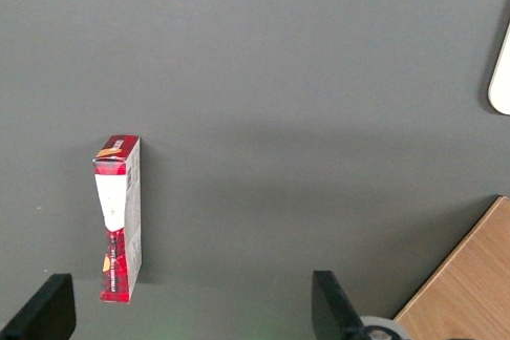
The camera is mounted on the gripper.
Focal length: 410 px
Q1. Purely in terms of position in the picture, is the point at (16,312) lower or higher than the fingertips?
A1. lower

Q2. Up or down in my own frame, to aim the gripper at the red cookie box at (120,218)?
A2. down

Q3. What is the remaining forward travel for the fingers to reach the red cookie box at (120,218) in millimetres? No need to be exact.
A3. about 343mm

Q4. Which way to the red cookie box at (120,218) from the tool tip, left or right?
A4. left

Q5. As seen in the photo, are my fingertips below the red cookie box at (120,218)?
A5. yes

